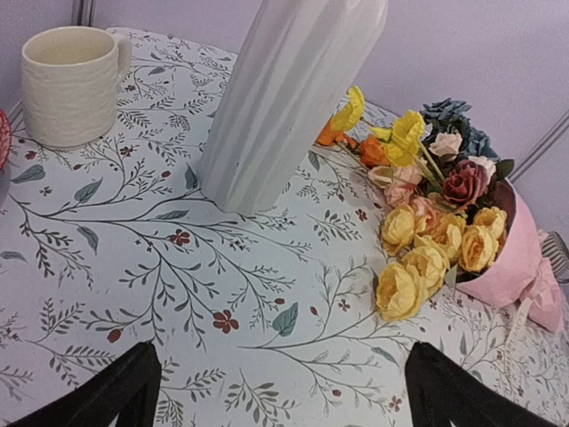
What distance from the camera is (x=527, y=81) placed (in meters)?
0.54

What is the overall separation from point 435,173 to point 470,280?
13.6 centimetres

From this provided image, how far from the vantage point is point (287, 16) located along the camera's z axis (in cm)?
14.7

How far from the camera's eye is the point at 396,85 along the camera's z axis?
0.56 metres

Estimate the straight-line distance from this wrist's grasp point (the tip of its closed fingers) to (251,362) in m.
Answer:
0.12

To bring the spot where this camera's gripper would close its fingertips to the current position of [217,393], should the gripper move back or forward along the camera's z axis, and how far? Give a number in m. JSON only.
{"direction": "forward", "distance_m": 0.078}

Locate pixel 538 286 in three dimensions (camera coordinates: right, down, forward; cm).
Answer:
(37.8, 11.4, 32.7)

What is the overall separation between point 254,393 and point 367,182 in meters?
0.30

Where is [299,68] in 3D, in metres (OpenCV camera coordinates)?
(0.010, -0.083, 0.165)

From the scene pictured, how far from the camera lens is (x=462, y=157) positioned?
364 mm

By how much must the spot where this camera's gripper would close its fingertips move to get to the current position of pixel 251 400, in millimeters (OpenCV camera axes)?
(-21, 78, 84)

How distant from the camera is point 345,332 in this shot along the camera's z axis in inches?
9.52

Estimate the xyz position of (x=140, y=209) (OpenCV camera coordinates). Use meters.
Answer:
(-0.117, 0.000, 0.233)

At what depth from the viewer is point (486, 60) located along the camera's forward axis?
50.1 cm

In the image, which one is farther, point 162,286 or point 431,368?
point 162,286

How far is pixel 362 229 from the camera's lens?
332 mm

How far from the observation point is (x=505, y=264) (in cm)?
28.9

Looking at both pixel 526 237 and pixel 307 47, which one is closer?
pixel 307 47

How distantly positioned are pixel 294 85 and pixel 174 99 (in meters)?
0.22

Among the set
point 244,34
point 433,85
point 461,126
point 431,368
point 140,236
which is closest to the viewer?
point 431,368

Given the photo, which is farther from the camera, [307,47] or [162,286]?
[162,286]

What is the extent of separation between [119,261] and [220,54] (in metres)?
0.40

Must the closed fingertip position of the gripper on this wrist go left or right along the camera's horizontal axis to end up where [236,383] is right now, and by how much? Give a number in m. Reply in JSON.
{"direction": "left", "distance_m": 0.031}

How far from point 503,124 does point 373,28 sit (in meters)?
0.75

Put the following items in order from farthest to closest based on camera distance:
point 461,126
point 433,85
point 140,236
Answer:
point 433,85 > point 461,126 > point 140,236

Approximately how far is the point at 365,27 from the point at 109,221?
22.7 centimetres

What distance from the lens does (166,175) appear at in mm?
264
